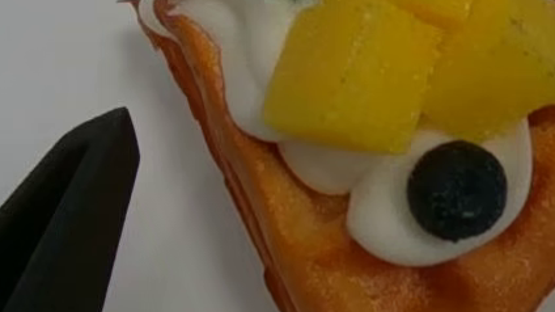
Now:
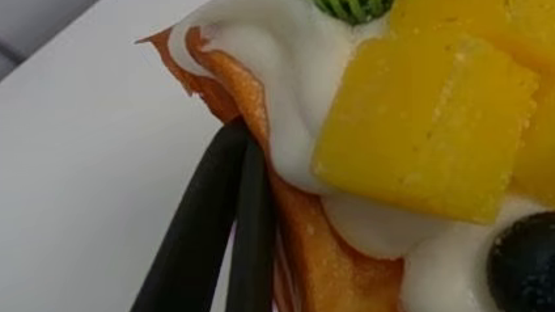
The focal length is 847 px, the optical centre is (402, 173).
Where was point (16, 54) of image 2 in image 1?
out of view
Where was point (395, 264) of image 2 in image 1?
moved
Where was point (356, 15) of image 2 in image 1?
moved
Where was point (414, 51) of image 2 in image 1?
moved
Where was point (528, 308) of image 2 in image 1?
on the gripper
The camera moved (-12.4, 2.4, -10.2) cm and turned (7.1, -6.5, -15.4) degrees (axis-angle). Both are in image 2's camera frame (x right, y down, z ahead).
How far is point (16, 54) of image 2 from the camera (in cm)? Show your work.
Match in image 1: out of view, so can't triangulate
Estimated depth ~ 30.0 cm
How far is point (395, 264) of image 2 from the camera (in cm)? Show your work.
Match in image 1: it moved, so can't triangulate
Estimated depth ~ 11.5 cm
